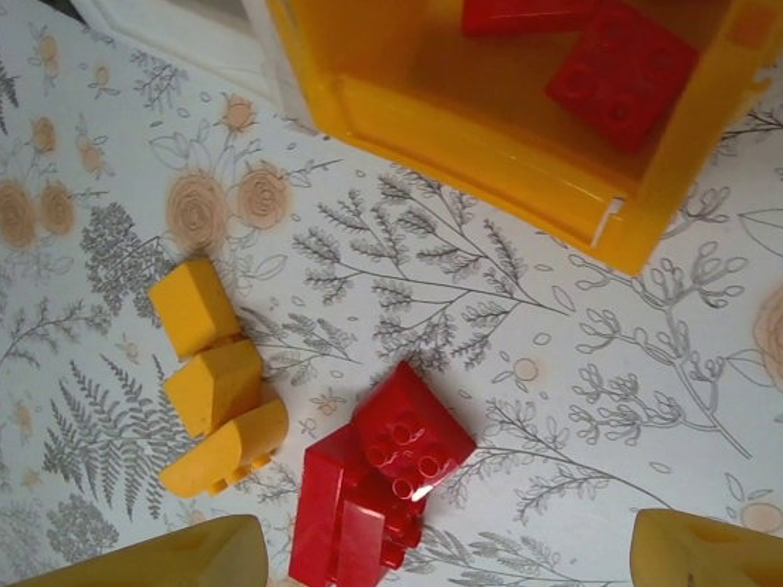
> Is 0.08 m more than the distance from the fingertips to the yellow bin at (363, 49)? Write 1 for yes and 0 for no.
0
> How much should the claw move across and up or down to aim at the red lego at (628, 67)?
0.053 m to the right, then 0.072 m up
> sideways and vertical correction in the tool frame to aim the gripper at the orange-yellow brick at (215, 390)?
0.098 m to the left, then 0.054 m down
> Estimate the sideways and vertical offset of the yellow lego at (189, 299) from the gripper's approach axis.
0.116 m to the left, then 0.025 m down
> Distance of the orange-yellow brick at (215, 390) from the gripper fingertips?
0.176 m
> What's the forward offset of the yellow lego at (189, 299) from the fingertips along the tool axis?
0.168 m
